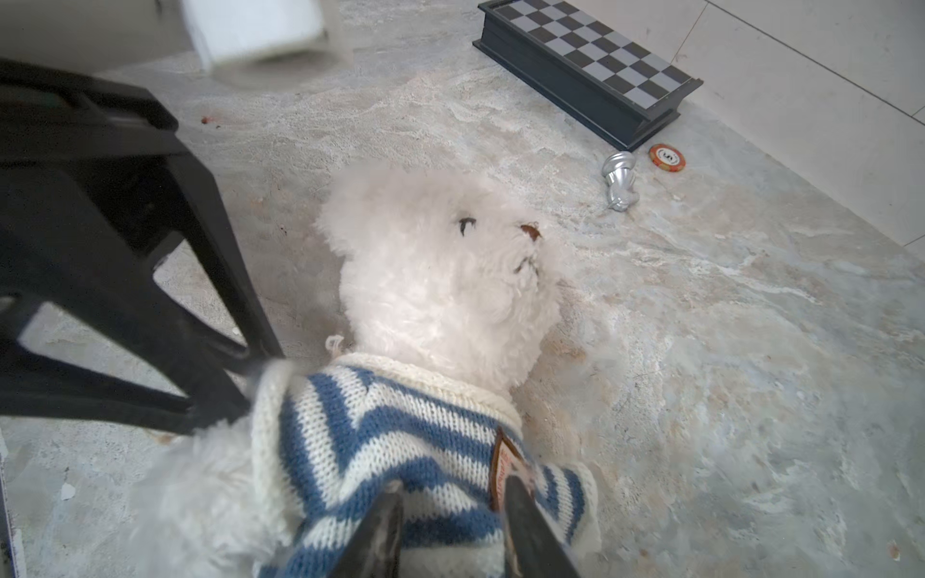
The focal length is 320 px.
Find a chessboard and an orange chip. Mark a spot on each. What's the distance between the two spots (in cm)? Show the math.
Chessboard: at (590, 54), depth ≈ 37.4 cm
Orange chip: at (667, 158), depth ≈ 36.0 cm
Gap across the image ≈ 14.2 cm
Depth gap = 37.4 - 36.0 = 1.4 cm
Total distance = √(gap across the image² + depth gap²) = √(14.2² + 1.4²) = 14.3 cm
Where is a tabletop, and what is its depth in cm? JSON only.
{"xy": [701, 374], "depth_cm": 24.7}
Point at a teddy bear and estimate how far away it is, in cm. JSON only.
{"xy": [440, 280], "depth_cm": 14.4}
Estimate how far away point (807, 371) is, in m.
0.259
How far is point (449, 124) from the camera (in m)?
0.349
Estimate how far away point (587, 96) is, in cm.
36.1
